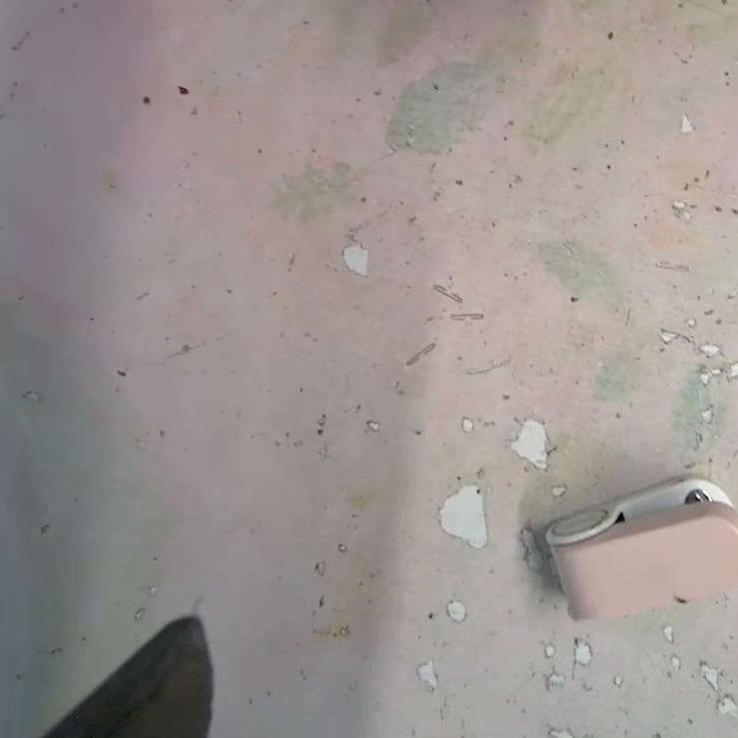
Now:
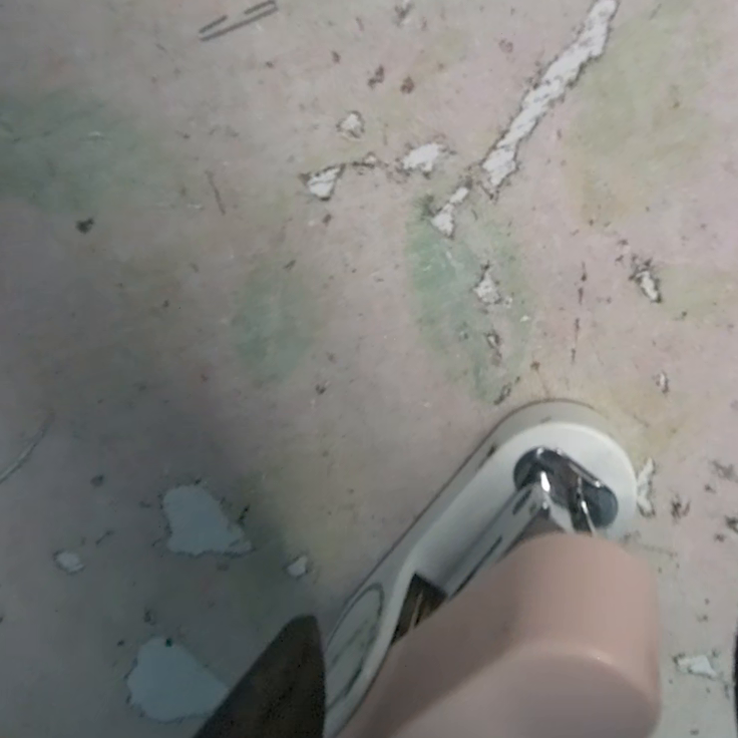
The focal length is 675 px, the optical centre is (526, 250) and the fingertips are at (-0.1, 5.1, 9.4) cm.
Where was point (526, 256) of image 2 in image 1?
[730, 411]
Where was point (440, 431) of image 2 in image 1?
[656, 465]
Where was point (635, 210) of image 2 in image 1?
out of view
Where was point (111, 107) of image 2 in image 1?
[611, 267]
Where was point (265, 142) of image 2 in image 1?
[656, 310]
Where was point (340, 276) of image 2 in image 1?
[654, 374]
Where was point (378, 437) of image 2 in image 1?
[628, 451]
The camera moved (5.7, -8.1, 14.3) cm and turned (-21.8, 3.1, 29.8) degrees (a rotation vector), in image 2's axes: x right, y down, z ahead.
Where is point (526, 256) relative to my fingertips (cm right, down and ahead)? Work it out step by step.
In image 1: (730, 411)
Lens distortion: small, but non-square pixels can throw off triangulation
Depth by eye ≈ 11.2 cm
Right of the camera = (x − centre x) × depth ÷ focal length = (526 − 526) × 11.2 ÷ 675 = 0.0 cm
Down from the camera = (y − centre y) × depth ÷ focal length = (256 − 250) × 11.2 ÷ 675 = 0.1 cm
Offset = (right, down, depth) − fingertips = (0.0, 0.1, 11.2) − (-0.1, 5.1, 9.4) = (0.1, -5.0, 1.8) cm
Would closing now pinch that exact spot? no
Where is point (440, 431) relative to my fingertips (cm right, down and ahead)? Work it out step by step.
In image 1: (656, 465)
Lens distortion: small
Without the rotation = (656, 465) rotated by (21.8, -3.1, -29.8) degrees = (638, 132)
Shift in y = 132 − 431 = -299 px
Pixels from centre = 132 − 250 = -118 px
Depth = (focal length × move down − pixels from centre × move ahead) ÷ shift = (675 × (-8.1) − (-118) × 14.3) ÷ (-299) = (-5467.5 − (-1687.4)) ÷ (-299) = -3780.1 ÷ (-299) = 12.6 cm
Right of the camera ≈ -1.6 cm
Down from the camera ≈ 3.1 cm
Offset = (right, down, depth) − fingertips = (-1.6, 3.1, 12.6) − (-0.1, 5.1, 9.4) = (-1.5, -2.0, 3.2) cm
Would closing now pinch that exact spot? no
